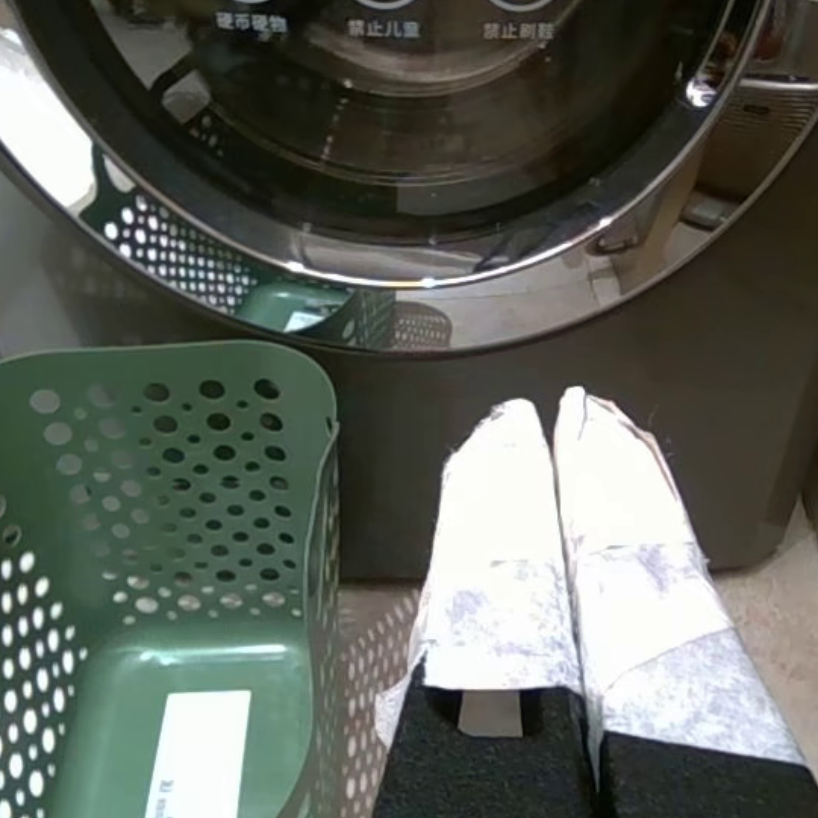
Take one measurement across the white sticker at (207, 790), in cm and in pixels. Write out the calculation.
True span ≈ 7.1 cm
Edges: (152, 782), (239, 795)
Span in the image = √((239 − 152)² + (795 − 782)²) = 88 px
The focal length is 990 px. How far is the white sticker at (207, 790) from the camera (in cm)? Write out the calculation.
Depth = focal length × true span / span in the image = 990 × 7.1 / 88 = 79.9 cm
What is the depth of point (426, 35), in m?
0.546
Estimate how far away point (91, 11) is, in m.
0.540
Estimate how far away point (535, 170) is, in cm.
60.5
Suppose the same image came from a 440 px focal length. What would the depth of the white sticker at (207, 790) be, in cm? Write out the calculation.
Depth = focal length × true span / span in the image = 440 × 7.1 / 88 = 35.5 cm
